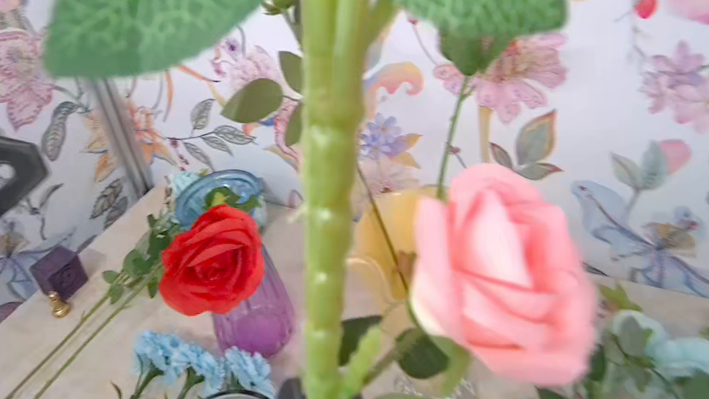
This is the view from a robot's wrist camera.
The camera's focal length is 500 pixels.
The width across the red rose @ (215, 253) works out to 84 millimeters.
Along the camera's viewing axis, the red rose @ (215, 253) is 363 millimeters out.
